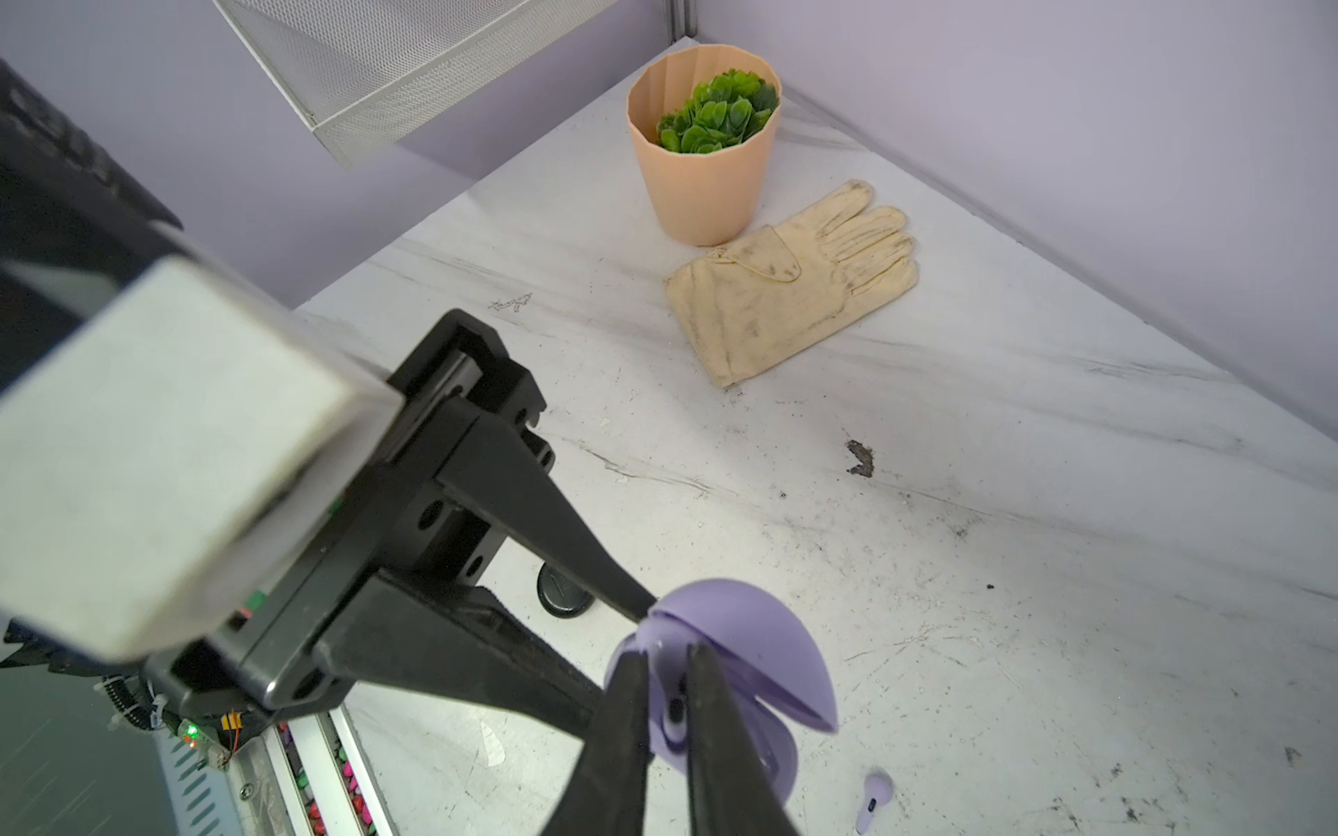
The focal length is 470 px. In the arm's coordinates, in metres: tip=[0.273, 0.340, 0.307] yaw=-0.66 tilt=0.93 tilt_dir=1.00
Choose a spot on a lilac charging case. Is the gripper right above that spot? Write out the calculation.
Lilac charging case: at (746, 636)
Going straight down, the gripper lands at: (699, 656)
Gap right in the picture ≈ 0.019 m
Gap up in the picture ≈ 0.006 m
Picture right, in the arm's axes = (cos(yaw), sin(yaw)) = (cos(-0.66), sin(-0.66)) = (0.790, -0.613)
Picture up, in the arm's axes = (-sin(yaw), cos(yaw)) = (0.613, 0.790)
Move = gap right × picture right + gap up × picture up = 0.019 × (0.790, -0.613) + 0.006 × (0.613, 0.790) = (0.019, -0.007) m
New position = tip + move = (0.273, 0.340) + (0.019, -0.007) = (0.292, 0.333) m
Length of the move = √(0.019² + (-0.007)²) = 0.02025 m
Lined up (within 0.02 m)? 0.02025 ≥ 0.02, so no
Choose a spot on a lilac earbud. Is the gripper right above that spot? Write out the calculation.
Lilac earbud: at (673, 713)
Going straight down, the gripper lands at: (699, 656)
Gap right in the picture ≈ 0.003 m
Gap up in the picture ≈ -0.008 m
Picture right, in the arm's axes = (cos(yaw), sin(yaw)) = (cos(-0.66), sin(-0.66)) = (0.790, -0.613)
Picture up, in the arm's axes = (-sin(yaw), cos(yaw)) = (0.613, 0.790)
Move = gap right × picture right + gap up × picture up = 0.003 × (0.790, -0.613) + (-0.008) × (0.613, 0.790) = (-0.003, -0.008) m
New position = tip + move = (0.273, 0.340) + (-0.003, -0.008) = (0.270, 0.332) m
Length of the move = √((-0.003)² + (-0.008)²) = 0.009 m
Lined up (within 0.02 m)? 0.009 < 0.02, so yes
